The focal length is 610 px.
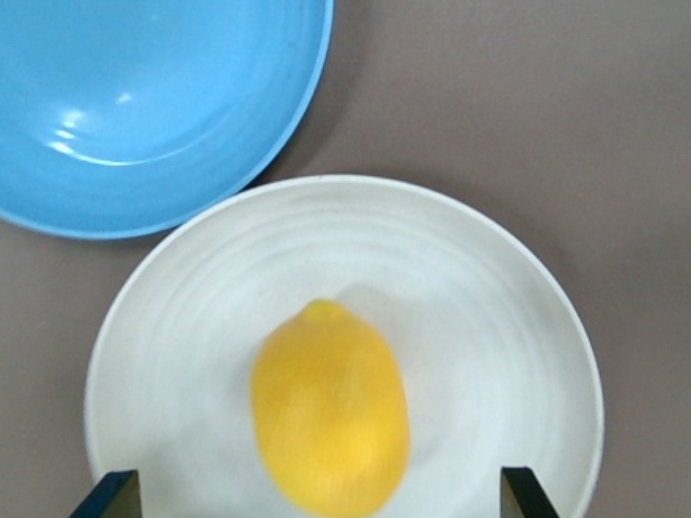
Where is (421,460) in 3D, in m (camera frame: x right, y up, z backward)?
(0.035, -0.092, -0.277)

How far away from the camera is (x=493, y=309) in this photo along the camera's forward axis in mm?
251

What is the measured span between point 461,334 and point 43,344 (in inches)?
7.62

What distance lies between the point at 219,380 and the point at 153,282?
0.06 m

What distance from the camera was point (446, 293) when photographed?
260mm

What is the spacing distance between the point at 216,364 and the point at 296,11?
0.15 m

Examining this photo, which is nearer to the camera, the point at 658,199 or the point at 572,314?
the point at 572,314

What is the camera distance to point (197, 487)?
27.6cm

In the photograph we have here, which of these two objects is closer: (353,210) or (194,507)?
(353,210)

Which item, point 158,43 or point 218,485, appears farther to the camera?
point 218,485

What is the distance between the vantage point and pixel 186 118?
260mm

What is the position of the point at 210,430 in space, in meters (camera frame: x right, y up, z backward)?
(-0.061, -0.078, -0.278)

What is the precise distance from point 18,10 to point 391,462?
9.43 inches

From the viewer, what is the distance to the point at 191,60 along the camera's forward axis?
25.6 centimetres

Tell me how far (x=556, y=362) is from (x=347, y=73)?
151 mm

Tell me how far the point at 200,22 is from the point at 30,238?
0.12 m

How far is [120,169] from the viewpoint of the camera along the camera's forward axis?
0.26 m

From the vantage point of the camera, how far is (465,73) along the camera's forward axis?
26.0cm

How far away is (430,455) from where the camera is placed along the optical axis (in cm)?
27.7

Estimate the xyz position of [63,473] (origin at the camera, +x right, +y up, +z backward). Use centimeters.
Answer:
(-13.8, -10.5, -30.0)

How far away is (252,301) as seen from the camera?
268 millimetres
